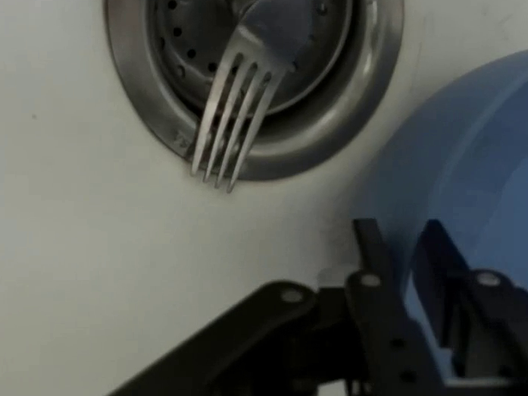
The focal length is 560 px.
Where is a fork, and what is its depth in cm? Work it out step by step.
Pixel: (270, 38)
Edge pixels: (239, 24), (297, 54)
Size in the image = √((297 - 239)² + (54 - 24)²) = 65 px
Actual size ≈ 2.4 cm
Distance = focal length × actual size / size in the image = 560 × 2.4 / 65 = 20.7 cm
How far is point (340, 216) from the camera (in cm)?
22.7
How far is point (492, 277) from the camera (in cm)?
13.0
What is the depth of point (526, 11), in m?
0.244
